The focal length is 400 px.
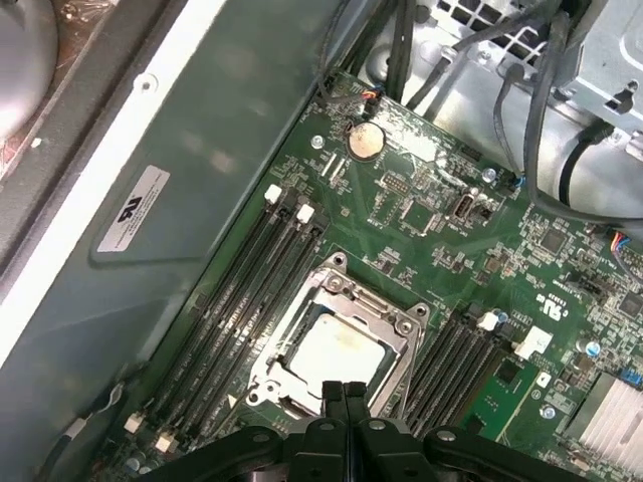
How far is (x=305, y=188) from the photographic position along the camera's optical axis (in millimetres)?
231

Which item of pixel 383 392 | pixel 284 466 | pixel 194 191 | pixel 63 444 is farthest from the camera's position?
pixel 383 392

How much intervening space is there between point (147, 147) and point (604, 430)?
10.43 inches

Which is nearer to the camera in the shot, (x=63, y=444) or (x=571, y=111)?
(x=63, y=444)

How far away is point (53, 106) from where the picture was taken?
81mm

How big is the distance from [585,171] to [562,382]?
127mm

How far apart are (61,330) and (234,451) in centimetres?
6.9

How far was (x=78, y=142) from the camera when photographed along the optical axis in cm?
8.3

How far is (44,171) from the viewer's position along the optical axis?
0.082 meters

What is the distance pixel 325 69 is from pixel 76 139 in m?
0.170

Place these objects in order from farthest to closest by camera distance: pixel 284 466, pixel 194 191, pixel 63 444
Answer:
pixel 63 444, pixel 194 191, pixel 284 466

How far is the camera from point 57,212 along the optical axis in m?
0.083

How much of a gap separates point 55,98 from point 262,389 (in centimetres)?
18.4

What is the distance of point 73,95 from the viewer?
0.268ft

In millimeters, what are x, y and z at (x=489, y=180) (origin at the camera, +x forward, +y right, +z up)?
(229, 98, 38)

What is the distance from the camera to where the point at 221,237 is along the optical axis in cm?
22.9

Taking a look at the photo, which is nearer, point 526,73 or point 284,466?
point 284,466

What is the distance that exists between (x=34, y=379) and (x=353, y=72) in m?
0.221

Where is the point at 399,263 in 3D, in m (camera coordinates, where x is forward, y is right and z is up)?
(0.230, 0.046, -0.010)

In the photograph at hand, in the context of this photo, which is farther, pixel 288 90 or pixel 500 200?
pixel 500 200

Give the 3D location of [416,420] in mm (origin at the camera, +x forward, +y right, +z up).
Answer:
(226, 56, -100)

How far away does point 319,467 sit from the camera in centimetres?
9.1

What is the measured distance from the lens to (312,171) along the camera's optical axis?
0.231 metres
